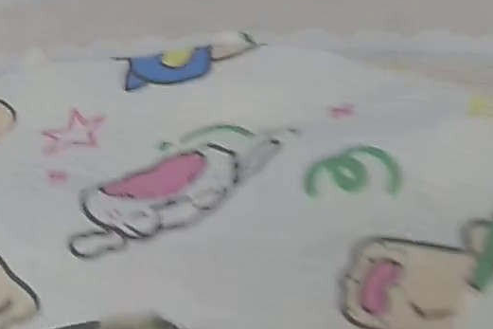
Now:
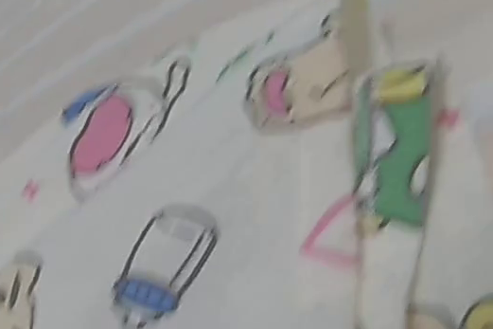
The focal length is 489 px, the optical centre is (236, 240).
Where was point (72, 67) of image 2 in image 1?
out of view
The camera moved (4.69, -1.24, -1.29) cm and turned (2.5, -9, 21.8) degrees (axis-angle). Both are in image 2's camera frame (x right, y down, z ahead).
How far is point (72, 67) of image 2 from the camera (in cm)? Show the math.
In image 1: out of view, so can't triangulate
Depth by eye ≈ 31.5 cm
